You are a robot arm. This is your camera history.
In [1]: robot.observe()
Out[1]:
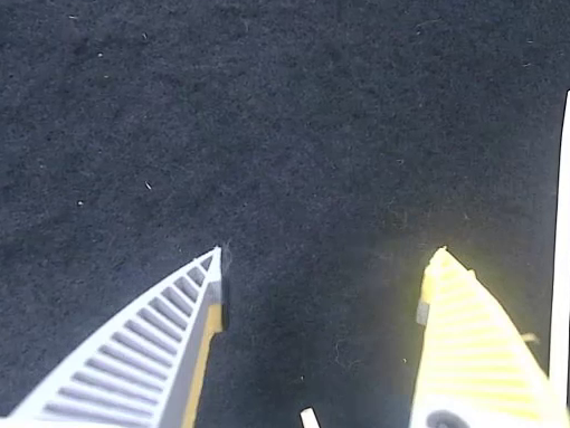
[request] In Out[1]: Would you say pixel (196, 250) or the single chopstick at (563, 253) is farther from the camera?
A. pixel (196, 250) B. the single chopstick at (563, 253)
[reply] B
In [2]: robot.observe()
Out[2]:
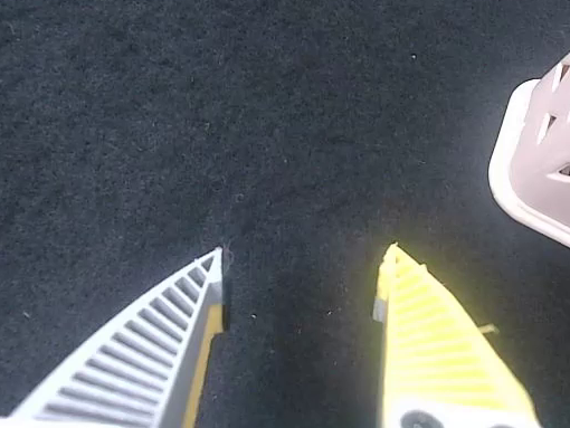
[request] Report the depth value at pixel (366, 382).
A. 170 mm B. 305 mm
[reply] A
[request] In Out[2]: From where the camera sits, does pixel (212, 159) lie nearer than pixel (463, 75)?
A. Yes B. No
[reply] A
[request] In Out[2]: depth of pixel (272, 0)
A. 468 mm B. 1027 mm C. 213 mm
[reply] C
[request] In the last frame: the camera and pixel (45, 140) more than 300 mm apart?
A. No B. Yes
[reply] A
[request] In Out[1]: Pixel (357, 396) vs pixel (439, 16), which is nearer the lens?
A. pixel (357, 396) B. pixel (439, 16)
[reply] A
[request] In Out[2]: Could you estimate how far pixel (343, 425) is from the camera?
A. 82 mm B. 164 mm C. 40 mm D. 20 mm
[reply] B
